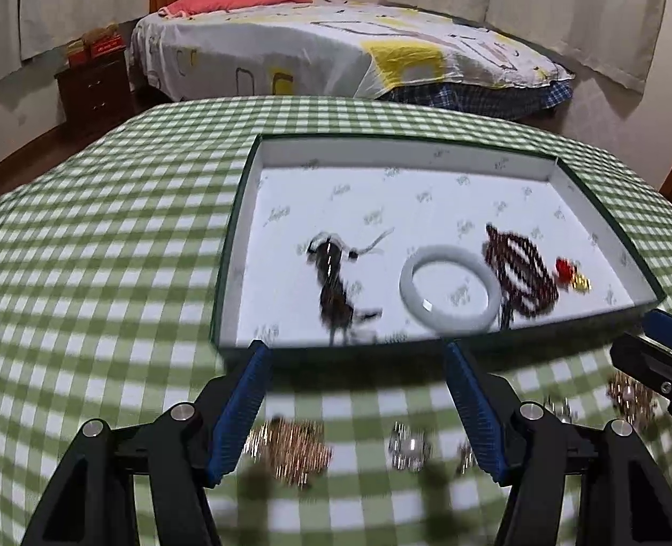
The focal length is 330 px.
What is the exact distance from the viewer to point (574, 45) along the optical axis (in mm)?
976

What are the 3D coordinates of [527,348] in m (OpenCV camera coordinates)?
(0.120, 0.049, 0.180)

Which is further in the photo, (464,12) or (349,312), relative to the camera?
(464,12)

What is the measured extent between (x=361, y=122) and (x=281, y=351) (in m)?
0.373

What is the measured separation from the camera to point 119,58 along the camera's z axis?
129.0cm

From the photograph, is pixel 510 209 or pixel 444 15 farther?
pixel 444 15

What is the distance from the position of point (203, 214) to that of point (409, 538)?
26.1 cm

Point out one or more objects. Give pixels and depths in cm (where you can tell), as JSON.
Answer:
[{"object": "bed", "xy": [337, 47], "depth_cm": 49.0}, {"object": "dark corded pendant", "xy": [333, 276], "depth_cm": 20.0}, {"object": "gold chain", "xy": [295, 449]}, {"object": "white bangle", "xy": [450, 289]}, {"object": "dark red bead strand", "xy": [519, 264]}, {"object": "shallow white-lined tray", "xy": [562, 171], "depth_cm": 29.5}]

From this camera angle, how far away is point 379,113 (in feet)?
1.478

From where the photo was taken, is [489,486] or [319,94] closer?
[489,486]

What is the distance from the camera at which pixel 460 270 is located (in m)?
0.222

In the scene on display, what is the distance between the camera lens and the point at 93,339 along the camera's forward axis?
0.170 meters

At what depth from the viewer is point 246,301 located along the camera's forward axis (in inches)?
7.76

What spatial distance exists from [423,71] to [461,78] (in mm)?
155

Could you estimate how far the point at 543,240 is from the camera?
0.251 metres

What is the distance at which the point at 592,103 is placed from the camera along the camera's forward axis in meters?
1.124

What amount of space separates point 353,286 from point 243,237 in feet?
0.267

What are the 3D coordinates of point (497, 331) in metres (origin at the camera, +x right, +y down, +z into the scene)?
(0.079, 0.030, 0.148)
